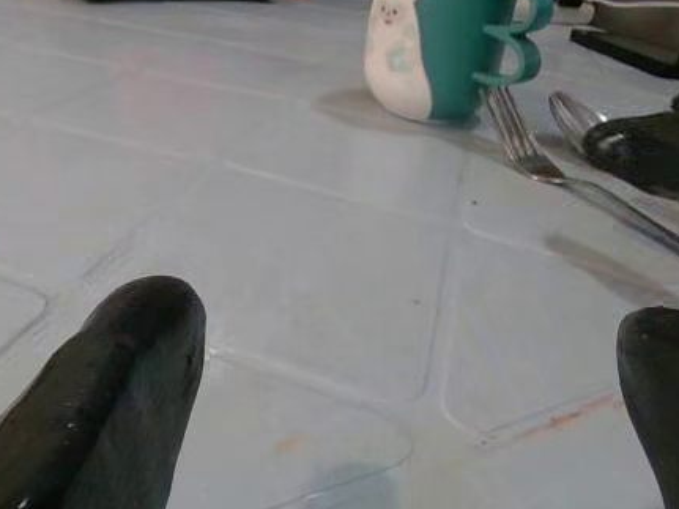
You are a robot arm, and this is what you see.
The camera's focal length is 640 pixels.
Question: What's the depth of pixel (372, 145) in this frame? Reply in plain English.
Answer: The distance between the camera and pixel (372, 145) comes out to 0.326m.

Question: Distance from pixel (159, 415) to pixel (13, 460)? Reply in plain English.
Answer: distance from pixel (13, 460) to pixel (159, 415) is roughly 0.023m

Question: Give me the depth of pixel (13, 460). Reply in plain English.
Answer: In camera coordinates, pixel (13, 460) has a depth of 0.059m.

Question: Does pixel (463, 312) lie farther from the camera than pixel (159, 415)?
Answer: Yes.

